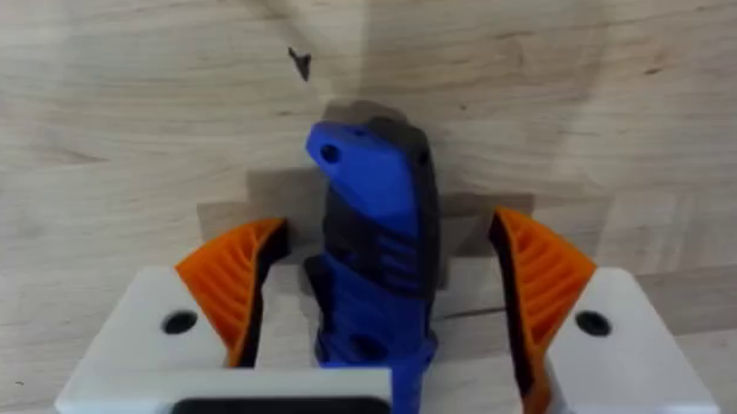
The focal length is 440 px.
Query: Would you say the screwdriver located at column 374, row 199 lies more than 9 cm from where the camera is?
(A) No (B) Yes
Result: B
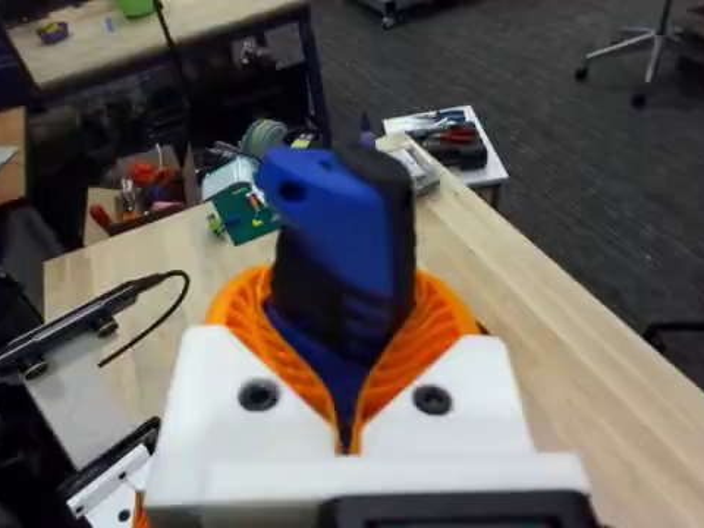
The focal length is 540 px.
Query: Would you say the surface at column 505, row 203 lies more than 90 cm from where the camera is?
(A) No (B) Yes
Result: B
